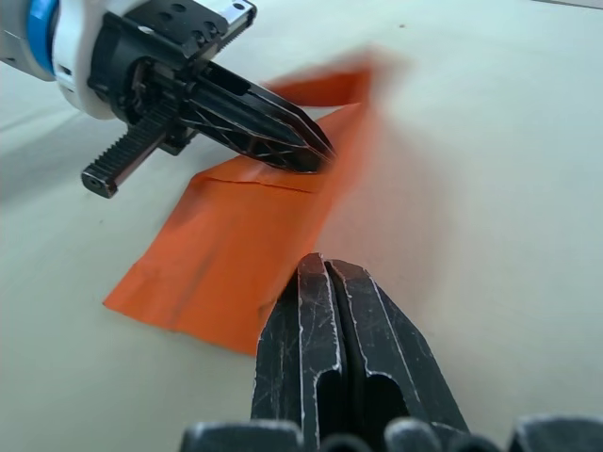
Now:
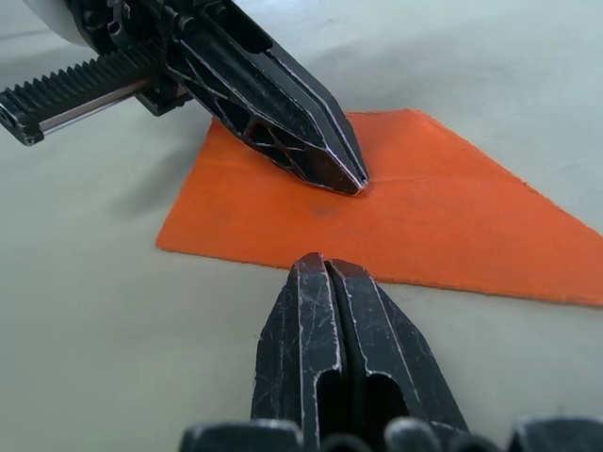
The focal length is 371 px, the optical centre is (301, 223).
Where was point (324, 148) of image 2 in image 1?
moved
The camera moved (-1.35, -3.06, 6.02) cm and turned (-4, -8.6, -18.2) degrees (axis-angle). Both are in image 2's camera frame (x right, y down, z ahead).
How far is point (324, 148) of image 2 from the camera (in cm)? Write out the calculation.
Match in image 1: it moved, so can't triangulate
Estimated depth: about 10.7 cm
